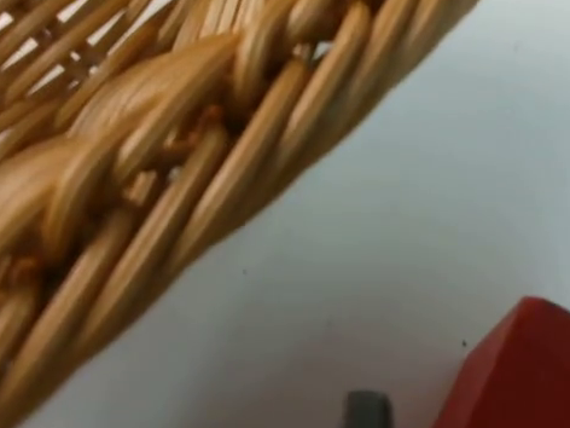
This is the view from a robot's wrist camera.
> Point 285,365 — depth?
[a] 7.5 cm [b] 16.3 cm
[b]
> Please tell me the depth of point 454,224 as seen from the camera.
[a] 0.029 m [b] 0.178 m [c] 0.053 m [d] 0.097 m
[b]
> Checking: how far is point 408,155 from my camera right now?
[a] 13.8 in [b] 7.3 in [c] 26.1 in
[b]
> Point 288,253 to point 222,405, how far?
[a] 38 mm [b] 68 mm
[a]
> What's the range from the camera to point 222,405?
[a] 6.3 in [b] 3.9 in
[a]
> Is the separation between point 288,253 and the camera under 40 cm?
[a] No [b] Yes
[b]
